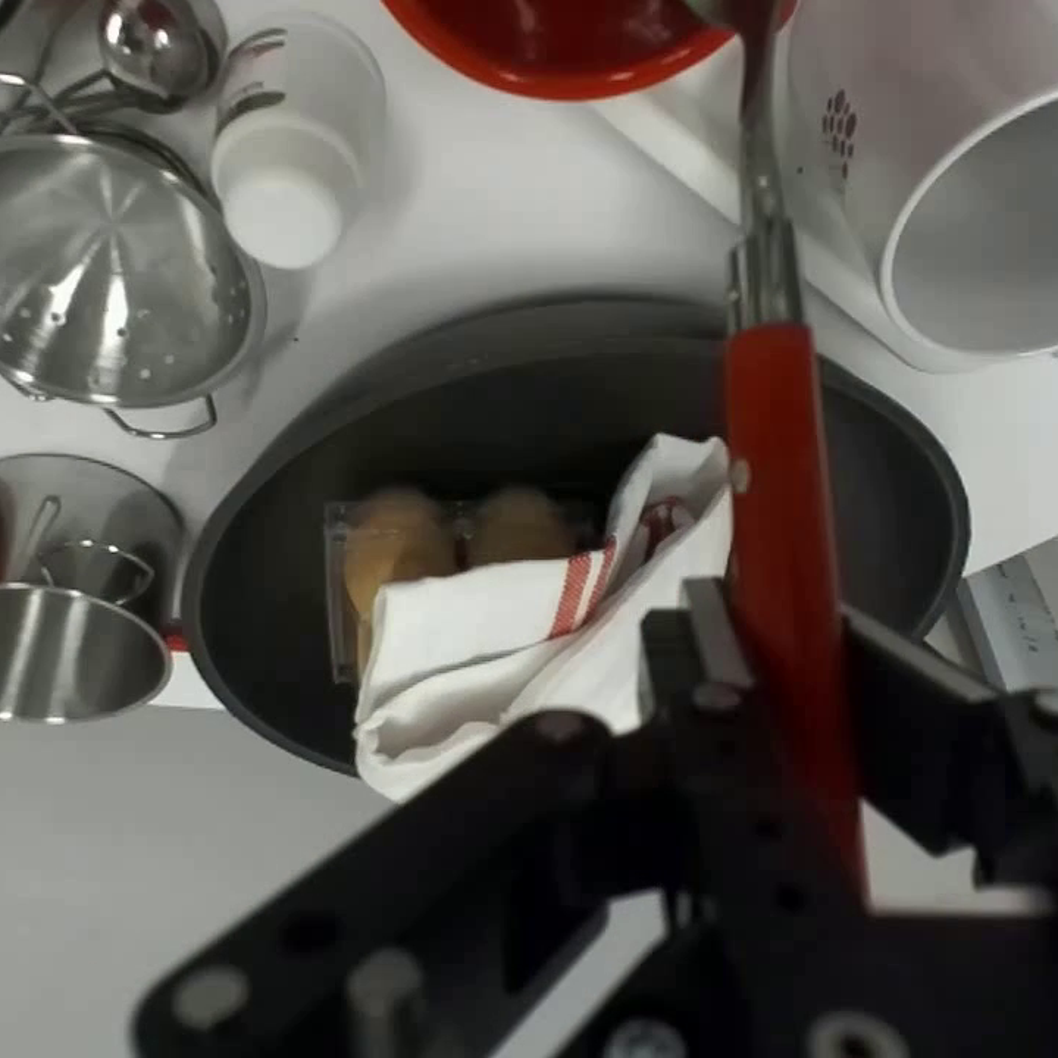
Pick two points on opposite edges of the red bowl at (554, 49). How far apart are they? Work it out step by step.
True span: about 5.9 cm
Edge pixels: (429, 50), (714, 50)
Apparent span = 714 - 429 = 285 px
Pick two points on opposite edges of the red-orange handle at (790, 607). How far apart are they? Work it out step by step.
True span: about 1.4 cm
Edge pixels: (735, 613), (837, 603)
Apparent span = sqrt((837 - 735)^2 + (613 - 603)^2) = 102 px
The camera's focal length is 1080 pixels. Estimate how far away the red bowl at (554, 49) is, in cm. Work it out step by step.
Depth = focal length * true span / apparent span = 1080 * 5.9 / 285 = 22.4 cm
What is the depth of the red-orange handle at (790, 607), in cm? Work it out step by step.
Depth = focal length * true span / apparent span = 1080 * 1.4 / 102 = 14.8 cm
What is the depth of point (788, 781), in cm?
10.8
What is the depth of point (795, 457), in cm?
15.3
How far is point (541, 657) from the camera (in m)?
0.412
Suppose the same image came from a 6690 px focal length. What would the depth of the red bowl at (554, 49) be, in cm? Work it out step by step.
Depth = focal length * true span / apparent span = 6690 * 5.9 / 285 = 138.5 cm
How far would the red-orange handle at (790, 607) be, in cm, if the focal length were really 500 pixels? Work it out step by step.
Depth = focal length * true span / apparent span = 500 * 1.4 / 102 = 6.9 cm
